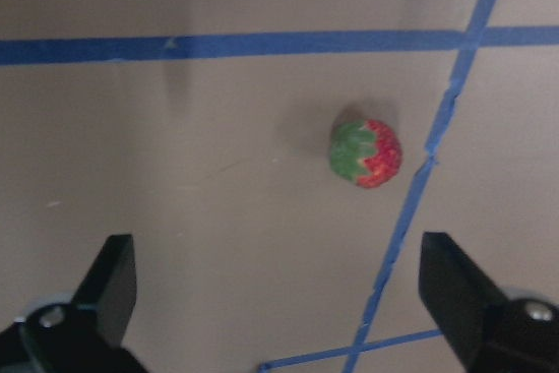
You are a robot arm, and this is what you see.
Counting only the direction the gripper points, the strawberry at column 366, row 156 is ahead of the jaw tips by 5.3 cm.
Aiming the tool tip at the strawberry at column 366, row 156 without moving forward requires 4.2 cm to the right and 1.7 cm up.
